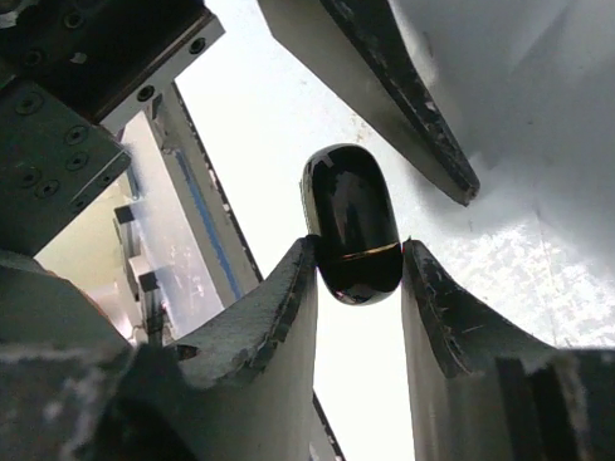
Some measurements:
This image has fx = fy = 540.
I'm curious how long the black earbud seen at [342, 184] is. In mm, please. Answer in a sentence. Along its longest axis, the black earbud seen at [342, 184] measures 42 mm.
What width must the gripper clear to close on the black earbud seen at [342, 184], in mm? Answer in a sentence. The width across the black earbud seen at [342, 184] works out to 20 mm.
